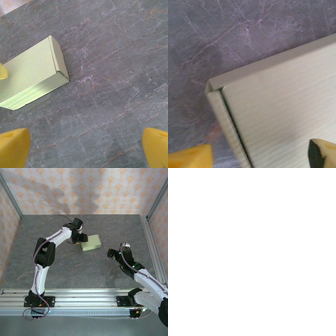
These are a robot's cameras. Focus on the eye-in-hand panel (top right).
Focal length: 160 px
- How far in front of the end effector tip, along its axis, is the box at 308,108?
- approximately 0.6 in
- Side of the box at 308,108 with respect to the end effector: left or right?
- right
